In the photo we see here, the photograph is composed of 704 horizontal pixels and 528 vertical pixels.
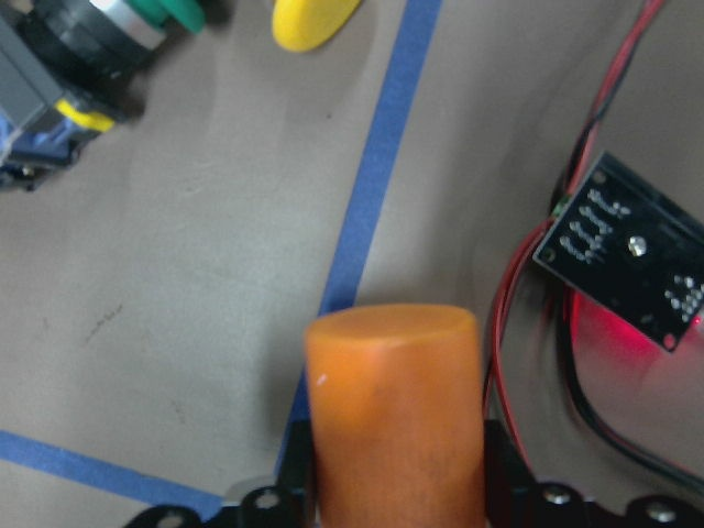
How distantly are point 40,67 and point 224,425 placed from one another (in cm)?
11.4

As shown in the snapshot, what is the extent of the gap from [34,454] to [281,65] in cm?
14.9

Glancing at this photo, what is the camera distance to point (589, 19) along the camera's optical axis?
0.150 meters

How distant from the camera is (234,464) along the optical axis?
166mm

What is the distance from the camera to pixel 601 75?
0.151 metres

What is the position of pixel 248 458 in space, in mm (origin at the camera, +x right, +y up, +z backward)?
(-35, -62, -166)

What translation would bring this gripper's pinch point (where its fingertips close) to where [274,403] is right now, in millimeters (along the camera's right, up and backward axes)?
(-38, 14, -3)

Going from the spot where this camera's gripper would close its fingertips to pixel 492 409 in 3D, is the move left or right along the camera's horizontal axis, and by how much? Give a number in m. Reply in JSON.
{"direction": "right", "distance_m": 0.031}

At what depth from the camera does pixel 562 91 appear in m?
0.152

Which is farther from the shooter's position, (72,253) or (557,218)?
(72,253)

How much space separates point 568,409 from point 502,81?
0.104 meters

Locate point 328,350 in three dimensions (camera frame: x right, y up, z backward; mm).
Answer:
(-6, -20, -119)

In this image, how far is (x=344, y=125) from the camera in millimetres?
154

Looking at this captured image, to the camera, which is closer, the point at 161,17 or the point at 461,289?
the point at 161,17

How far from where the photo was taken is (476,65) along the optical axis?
0.497ft

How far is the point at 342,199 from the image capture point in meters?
0.156

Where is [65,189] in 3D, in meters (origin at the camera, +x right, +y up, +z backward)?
(-0.090, 0.024, -0.158)

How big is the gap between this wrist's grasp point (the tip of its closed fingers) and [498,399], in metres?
0.036

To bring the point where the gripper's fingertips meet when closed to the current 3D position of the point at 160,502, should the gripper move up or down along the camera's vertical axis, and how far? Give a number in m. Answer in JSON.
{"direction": "down", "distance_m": 0.020}

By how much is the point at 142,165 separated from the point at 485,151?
10.5cm

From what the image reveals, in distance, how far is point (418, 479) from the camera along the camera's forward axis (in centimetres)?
11.3

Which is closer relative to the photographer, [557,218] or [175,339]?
[557,218]

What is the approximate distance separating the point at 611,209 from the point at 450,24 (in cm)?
7.1

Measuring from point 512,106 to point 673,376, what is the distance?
99 mm

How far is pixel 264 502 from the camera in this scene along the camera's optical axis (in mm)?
111
